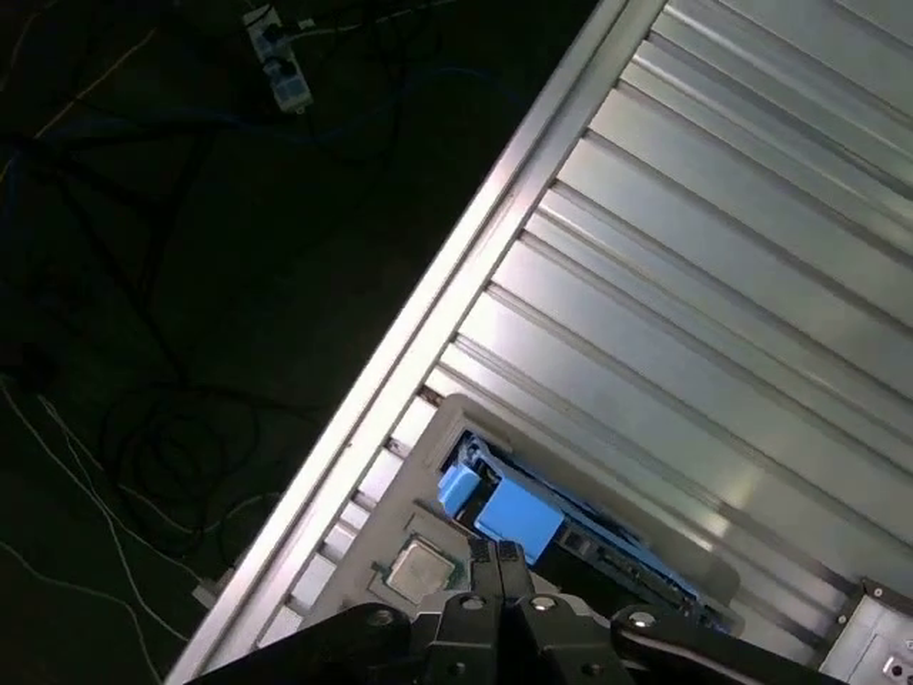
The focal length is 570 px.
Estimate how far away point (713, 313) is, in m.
0.363
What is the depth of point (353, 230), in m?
1.200
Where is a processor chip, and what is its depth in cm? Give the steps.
Position in the image: (420, 571)
Endpoints: (404, 596), (436, 552)
Apparent size = √((436 - 404)² + (596 - 552)²) = 54 px
Real size ≈ 3.3 cm
Depth = focal length · real size / apparent size = 570 · 3.3 / 54 = 34.8 cm
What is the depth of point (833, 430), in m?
0.359
